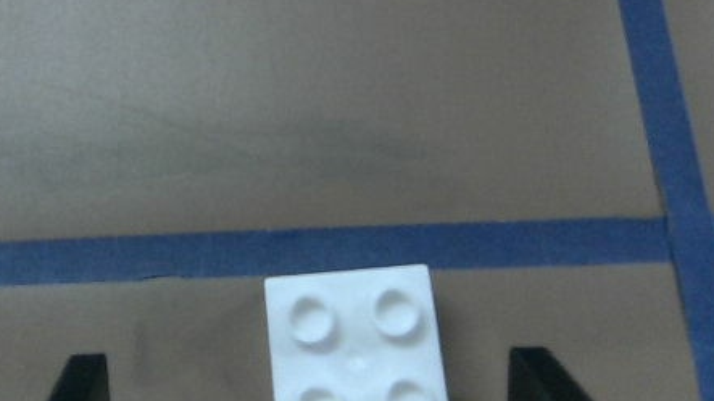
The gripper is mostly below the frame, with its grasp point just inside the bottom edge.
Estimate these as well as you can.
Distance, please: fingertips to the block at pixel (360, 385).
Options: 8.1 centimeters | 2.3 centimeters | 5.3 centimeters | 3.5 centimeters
2.3 centimeters
